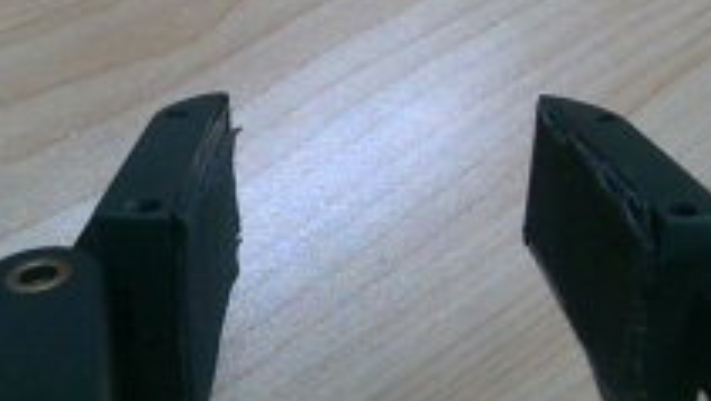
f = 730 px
Compare the depth of the surface at column 574, row 116 and the surface at column 153, row 325; which is closer to the camera?
surface at column 153, row 325
Tell me the distance from the viewpoint to the surface at column 102, row 368. Answer in millimeters. A rough figure will do.
62
Can you estimate how far the surface at column 102, row 368 is from the surface at column 395, row 8? Answer in millimeters. A rough figure will do.
133
Which one is less deep in the scene, the surface at column 55, row 291 or the surface at column 395, row 8?
surface at column 55, row 291
